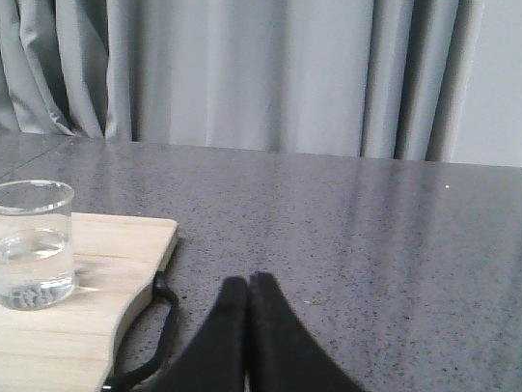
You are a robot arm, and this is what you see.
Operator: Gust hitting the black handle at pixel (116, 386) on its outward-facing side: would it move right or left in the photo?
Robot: right
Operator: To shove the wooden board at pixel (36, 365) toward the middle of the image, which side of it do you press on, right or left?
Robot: left
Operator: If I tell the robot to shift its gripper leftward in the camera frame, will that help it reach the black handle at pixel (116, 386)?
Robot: yes
